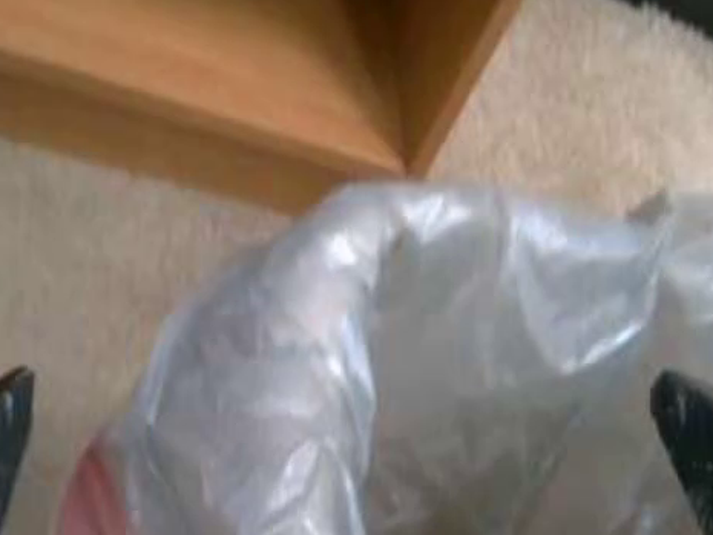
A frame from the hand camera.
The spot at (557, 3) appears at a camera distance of 837 millimeters.
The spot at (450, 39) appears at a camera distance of 473 millimeters.
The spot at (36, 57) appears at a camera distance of 412 millimeters.
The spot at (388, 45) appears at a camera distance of 549 millimeters.
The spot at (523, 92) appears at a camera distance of 737 millimeters.
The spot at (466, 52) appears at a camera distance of 452 millimeters.
